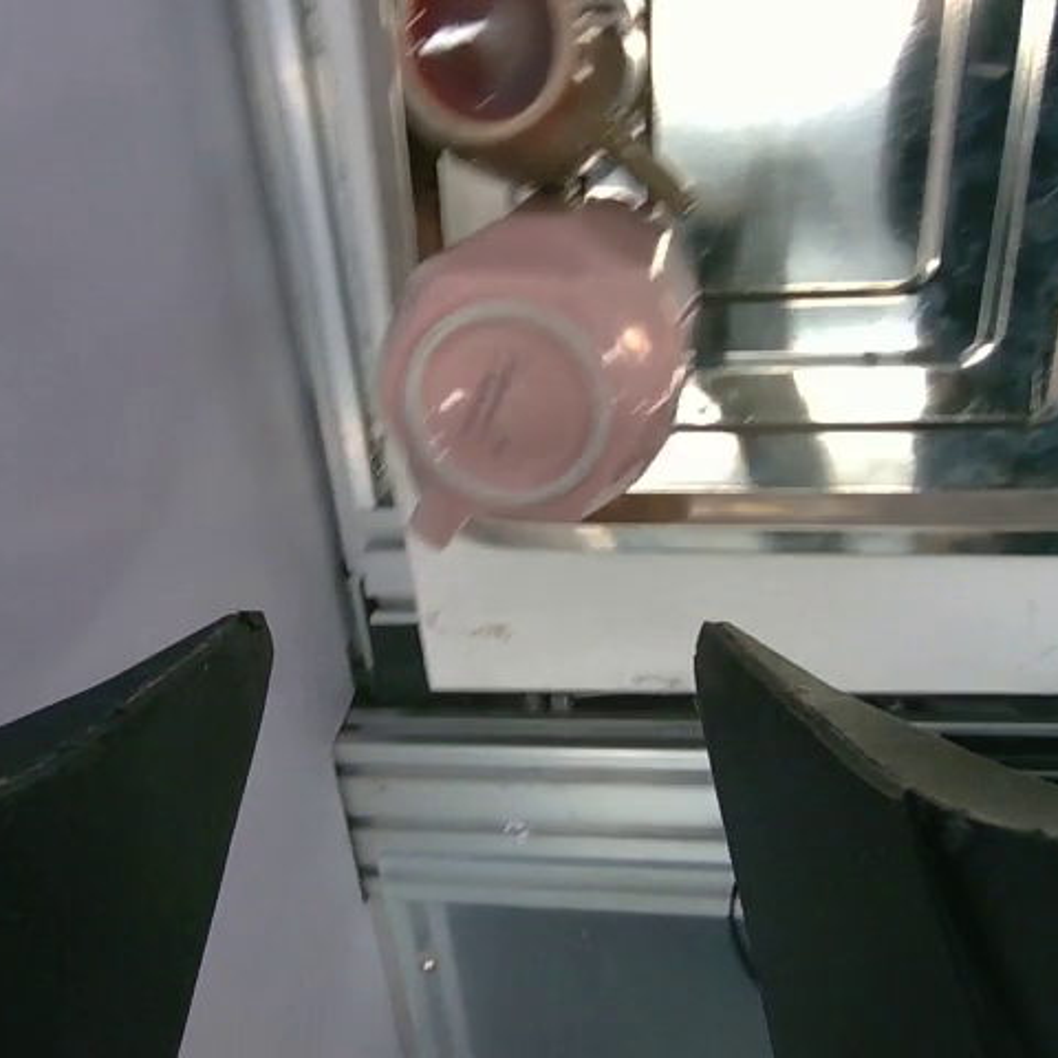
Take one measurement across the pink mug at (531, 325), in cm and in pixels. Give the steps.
Actual span: about 7.5 cm
Endpoints: (510, 212), (568, 521)
Apparent span = sqrt((568 - 510)^2 + (521 - 212)^2) = 314 px
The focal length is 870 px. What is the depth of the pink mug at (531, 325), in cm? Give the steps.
Depth = focal length * actual span / apparent span = 870 * 7.5 / 314 = 20.8 cm
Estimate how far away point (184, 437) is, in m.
0.282
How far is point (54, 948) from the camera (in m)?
0.082
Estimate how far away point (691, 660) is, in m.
0.338
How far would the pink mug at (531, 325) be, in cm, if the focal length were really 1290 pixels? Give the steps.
Depth = focal length * actual span / apparent span = 1290 * 7.5 / 314 = 30.8 cm
